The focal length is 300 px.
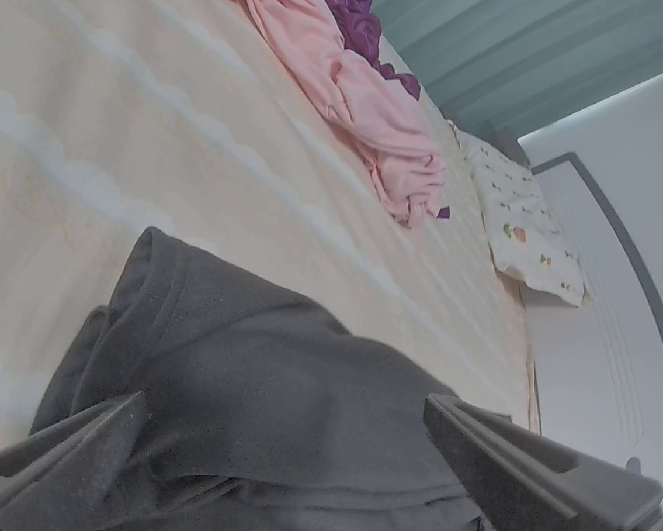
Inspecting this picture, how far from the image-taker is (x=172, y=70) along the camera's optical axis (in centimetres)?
14.3

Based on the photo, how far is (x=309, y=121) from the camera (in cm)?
24.5

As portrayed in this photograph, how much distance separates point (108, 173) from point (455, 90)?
165.2cm

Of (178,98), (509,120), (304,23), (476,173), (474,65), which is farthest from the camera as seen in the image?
(509,120)

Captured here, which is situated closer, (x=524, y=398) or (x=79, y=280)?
(x=79, y=280)

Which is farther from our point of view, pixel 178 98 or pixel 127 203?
pixel 178 98

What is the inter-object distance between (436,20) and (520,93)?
0.557 m

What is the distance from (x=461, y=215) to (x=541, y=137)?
121.9cm

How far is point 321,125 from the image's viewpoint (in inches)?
10.26

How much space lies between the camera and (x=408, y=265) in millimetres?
311

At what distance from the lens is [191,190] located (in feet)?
0.437

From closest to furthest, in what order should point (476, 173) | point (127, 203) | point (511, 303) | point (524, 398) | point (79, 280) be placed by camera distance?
point (79, 280) < point (127, 203) < point (524, 398) < point (511, 303) < point (476, 173)

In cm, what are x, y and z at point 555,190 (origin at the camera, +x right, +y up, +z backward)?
(93.0, 29.1, -109.5)

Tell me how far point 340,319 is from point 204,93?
16.6cm

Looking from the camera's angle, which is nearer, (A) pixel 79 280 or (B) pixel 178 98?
(A) pixel 79 280

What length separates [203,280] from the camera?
0.376ft

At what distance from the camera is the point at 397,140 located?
0.287m

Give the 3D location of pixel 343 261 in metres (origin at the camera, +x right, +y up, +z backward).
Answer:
(0.008, 0.003, -0.217)

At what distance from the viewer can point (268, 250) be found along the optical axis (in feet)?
0.533

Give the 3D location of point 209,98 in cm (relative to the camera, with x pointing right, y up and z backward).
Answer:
(-7.2, 10.3, -16.0)

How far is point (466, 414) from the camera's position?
0.083m

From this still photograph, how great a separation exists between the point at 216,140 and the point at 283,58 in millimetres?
149

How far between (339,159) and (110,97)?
0.190 meters
